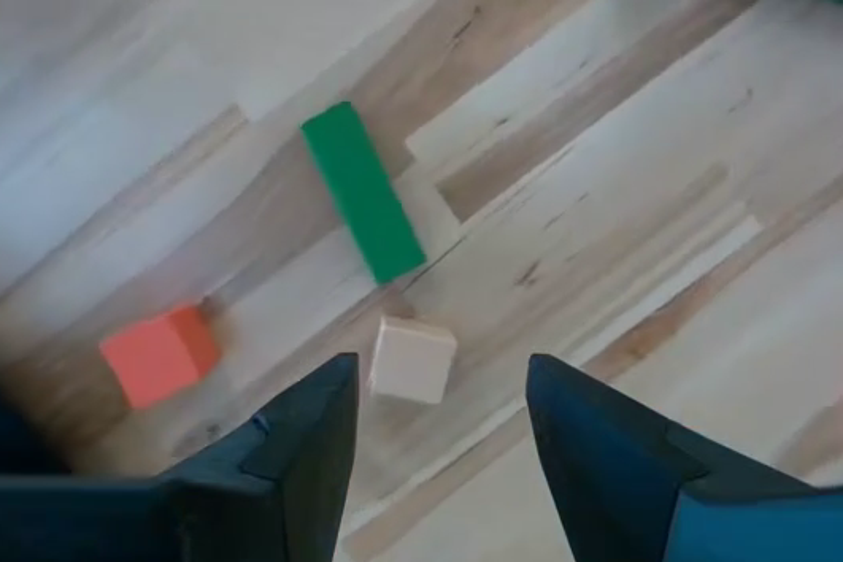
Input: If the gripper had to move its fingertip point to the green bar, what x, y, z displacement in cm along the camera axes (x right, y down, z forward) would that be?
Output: (-2.8, -6.0, 10.4)
